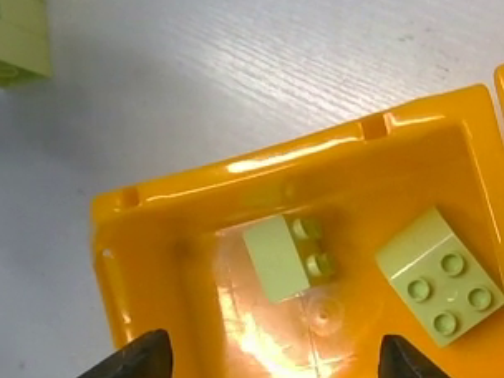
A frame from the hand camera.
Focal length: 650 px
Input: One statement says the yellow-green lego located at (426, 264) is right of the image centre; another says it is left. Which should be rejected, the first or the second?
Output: The second
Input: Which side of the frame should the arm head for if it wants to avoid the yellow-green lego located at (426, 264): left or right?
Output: Left
